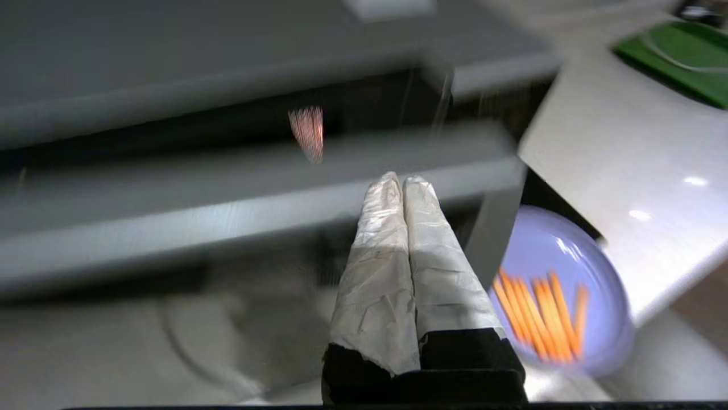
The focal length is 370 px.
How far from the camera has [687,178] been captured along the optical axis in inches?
24.61

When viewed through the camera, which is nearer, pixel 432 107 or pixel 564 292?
pixel 432 107

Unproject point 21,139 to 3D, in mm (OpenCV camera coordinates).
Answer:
(-161, -33, 171)

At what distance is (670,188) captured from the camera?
603mm

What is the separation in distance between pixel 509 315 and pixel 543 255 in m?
0.11

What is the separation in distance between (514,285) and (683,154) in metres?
0.50

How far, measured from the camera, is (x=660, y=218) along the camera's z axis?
21.91 inches

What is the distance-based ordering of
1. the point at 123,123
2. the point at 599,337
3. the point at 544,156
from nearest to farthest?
the point at 123,123
the point at 599,337
the point at 544,156

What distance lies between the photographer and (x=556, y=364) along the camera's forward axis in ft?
1.30

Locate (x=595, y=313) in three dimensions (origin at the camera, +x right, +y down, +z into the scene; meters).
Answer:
(0.275, 0.124, 0.437)

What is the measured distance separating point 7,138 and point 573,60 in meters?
0.95

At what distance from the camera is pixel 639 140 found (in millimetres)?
683

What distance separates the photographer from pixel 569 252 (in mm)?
484

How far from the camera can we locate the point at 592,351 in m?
0.41

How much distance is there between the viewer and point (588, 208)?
1.823 ft

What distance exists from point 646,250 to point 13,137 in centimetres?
66.4

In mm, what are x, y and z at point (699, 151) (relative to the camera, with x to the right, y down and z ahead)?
(621, -108, 678)

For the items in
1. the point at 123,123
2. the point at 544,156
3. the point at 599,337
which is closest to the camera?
the point at 123,123

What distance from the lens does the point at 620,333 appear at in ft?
1.37

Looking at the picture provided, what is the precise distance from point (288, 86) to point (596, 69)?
0.88m

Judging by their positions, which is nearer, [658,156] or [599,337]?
[599,337]

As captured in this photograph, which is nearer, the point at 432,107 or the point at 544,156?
the point at 432,107

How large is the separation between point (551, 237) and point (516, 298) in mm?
112
